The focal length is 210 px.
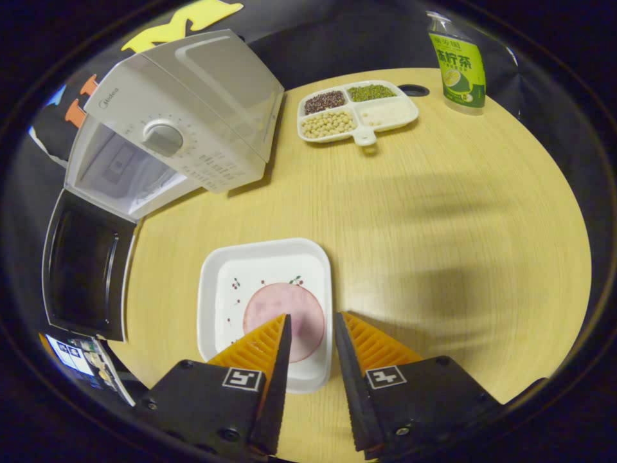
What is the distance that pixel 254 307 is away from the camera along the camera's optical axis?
177 millimetres

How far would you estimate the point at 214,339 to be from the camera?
0.594 ft

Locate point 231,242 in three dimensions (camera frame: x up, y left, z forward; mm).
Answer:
(-14, 90, 229)

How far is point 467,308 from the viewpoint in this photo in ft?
0.356

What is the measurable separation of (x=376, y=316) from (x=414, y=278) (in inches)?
1.69

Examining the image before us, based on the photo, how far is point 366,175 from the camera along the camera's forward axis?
0.623 ft

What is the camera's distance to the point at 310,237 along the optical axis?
18.8cm

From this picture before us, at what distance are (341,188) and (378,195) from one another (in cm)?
3.9

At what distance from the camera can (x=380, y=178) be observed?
182mm

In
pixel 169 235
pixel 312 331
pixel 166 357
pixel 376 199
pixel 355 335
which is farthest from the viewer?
pixel 169 235

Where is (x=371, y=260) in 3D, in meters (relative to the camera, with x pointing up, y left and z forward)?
(-0.026, -0.050, 0.157)

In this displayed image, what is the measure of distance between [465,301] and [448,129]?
0.687ft

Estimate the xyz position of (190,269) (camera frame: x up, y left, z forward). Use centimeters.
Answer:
(-5.8, 16.3, 24.5)

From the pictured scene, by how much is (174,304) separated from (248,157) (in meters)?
0.252

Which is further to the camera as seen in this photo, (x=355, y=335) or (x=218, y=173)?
(x=218, y=173)

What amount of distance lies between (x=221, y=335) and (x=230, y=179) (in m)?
0.200

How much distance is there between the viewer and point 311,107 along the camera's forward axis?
0.265 meters

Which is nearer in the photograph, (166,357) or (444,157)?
(444,157)

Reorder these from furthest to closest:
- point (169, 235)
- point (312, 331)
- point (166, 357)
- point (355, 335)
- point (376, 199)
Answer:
1. point (169, 235)
2. point (166, 357)
3. point (376, 199)
4. point (312, 331)
5. point (355, 335)

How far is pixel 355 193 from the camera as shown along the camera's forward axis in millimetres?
187

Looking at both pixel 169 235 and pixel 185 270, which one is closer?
pixel 185 270

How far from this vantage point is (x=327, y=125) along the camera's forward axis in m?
0.226

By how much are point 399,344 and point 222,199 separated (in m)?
0.279
